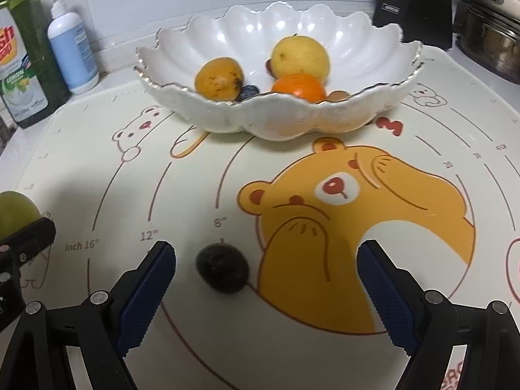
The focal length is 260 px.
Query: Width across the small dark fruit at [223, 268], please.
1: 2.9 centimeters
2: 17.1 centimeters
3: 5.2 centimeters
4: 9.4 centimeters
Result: 1
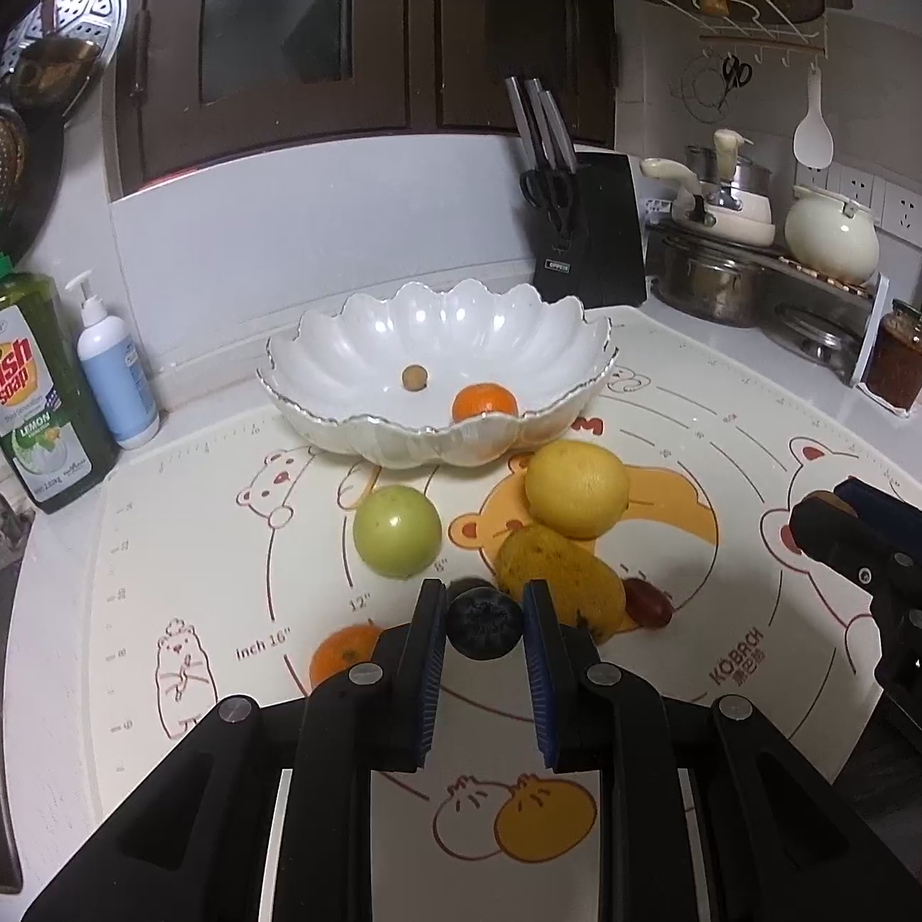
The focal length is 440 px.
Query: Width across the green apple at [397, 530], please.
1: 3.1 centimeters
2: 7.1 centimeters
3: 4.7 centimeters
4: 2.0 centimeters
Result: 3
